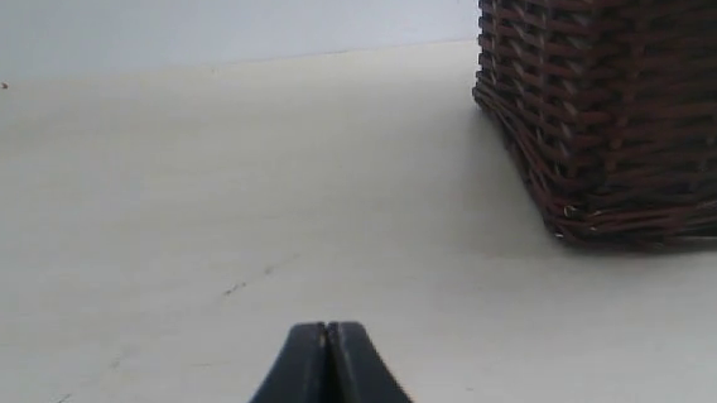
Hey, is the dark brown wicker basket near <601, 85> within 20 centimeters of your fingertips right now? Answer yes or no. no
